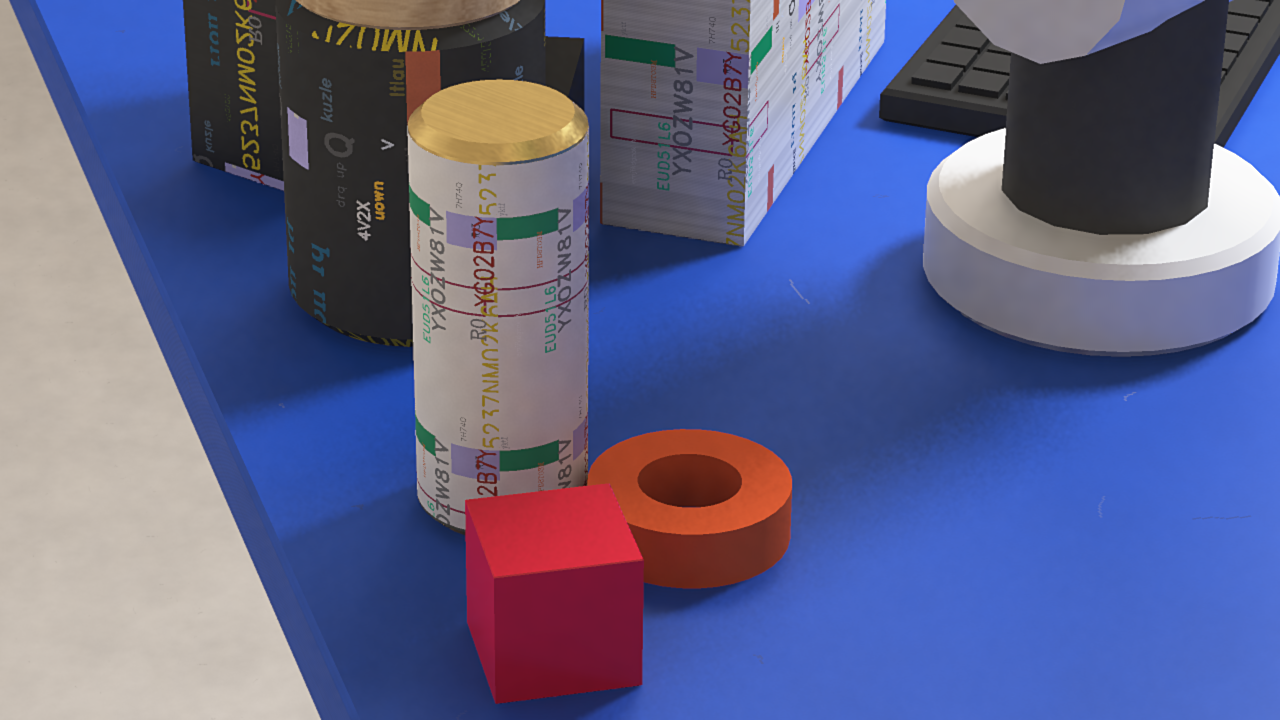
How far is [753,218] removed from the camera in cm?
118.9

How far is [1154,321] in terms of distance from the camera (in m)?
1.104

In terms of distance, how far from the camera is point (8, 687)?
8.081 ft

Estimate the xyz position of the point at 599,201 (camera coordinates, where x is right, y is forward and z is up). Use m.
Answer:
(-0.015, 1.214, 0.059)

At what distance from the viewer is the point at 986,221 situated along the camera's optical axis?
1.124 m

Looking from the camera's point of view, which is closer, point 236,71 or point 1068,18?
point 1068,18

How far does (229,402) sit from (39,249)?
2065 mm

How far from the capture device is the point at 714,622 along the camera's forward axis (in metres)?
0.968

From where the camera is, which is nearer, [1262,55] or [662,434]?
[662,434]

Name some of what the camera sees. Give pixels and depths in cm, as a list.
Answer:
- cube [554,593]: 91.7 cm

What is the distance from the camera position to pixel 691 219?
46.60 inches

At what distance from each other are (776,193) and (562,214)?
268mm

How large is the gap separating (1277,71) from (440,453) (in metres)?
0.480

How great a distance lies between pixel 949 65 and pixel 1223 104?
0.352ft

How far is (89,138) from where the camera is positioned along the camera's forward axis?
1266mm

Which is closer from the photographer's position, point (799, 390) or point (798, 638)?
point (798, 638)

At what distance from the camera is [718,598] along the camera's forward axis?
0.980 m

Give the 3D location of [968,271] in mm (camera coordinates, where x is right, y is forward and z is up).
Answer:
(112, 1123, 30)
